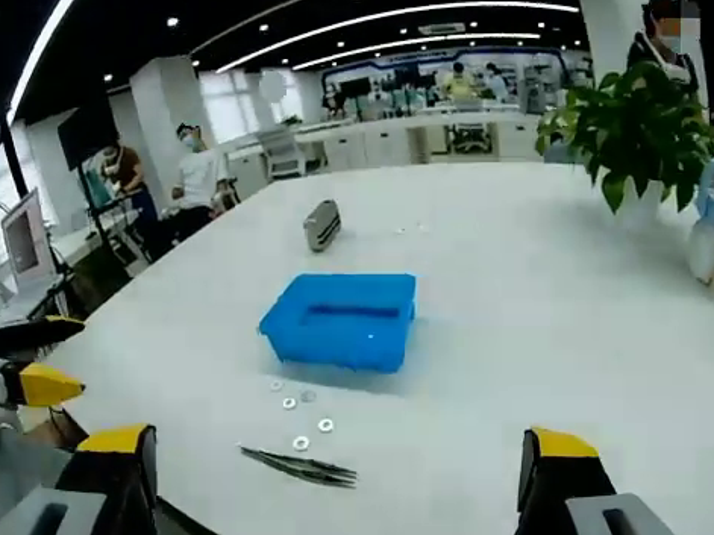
> Does the table at pixel (575, 315) lie farther from the camera than the tweezers at pixel (297, 463)? Answer in JSON.
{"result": true}
> Distance of the tweezers at pixel (297, 463) relative to the table at pixel (575, 315) (cm)? Answer in JSON.
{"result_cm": 35.1}
> Which is nearest the camera out of pixel (370, 505) and the washers at pixel (288, 403)? Answer in JSON.
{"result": "pixel (370, 505)"}
> What's the range from the camera to pixel (320, 264) (cm)? Answer in JSON.
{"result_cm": 53.0}
> In this picture, how far from the camera is pixel (435, 314) (cm)? Answer in JSON.
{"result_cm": 38.2}
> So is pixel (167, 122) further from the camera than 600 cm, would you say? Answer in JSON.
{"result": false}
> In this image, which is closer: pixel (272, 250) or pixel (209, 397)? Answer in JSON.
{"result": "pixel (209, 397)"}
> What's the range from the camera to pixel (481, 329) (cm)? Answer in JSON.
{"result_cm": 34.6}
